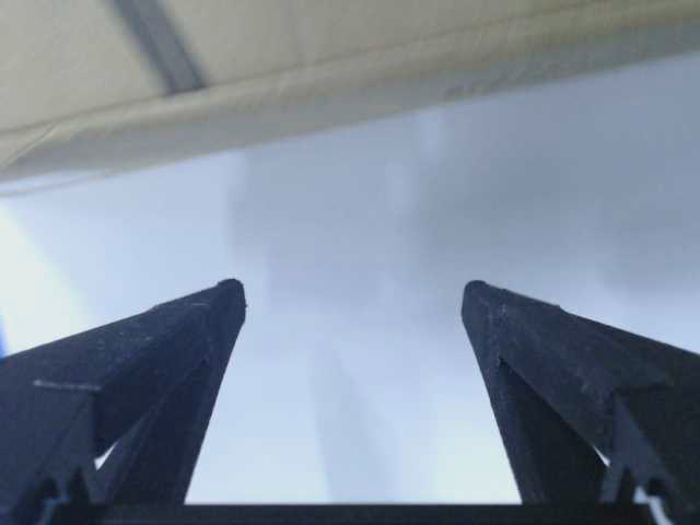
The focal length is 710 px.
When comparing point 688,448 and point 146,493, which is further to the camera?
point 146,493

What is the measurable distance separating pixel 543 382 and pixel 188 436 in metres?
0.062

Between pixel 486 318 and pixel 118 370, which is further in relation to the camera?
pixel 486 318

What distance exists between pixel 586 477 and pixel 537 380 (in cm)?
2.0

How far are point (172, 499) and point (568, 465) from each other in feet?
0.217

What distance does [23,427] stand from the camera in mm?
80

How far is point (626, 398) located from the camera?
0.083 m

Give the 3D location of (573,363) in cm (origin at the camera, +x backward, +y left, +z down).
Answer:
(-9.7, -3.1, 1.2)

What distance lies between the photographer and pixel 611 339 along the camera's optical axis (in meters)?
0.106

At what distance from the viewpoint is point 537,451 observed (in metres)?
0.120

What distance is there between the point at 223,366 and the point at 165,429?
0.024 metres

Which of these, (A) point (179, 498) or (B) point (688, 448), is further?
(A) point (179, 498)

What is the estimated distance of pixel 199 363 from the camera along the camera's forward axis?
5.19 inches

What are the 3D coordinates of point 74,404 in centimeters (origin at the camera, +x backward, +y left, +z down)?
(-8.4, 3.2, 1.6)

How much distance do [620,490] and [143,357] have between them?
0.217 feet

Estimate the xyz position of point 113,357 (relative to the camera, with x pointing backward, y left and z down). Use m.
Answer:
(-0.101, 0.033, 0.012)

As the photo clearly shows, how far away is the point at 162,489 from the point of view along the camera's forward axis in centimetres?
11.7

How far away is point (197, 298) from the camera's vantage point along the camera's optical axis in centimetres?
13.8

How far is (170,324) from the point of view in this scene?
0.118m

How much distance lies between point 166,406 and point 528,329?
0.213 feet

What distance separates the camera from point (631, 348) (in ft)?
0.333
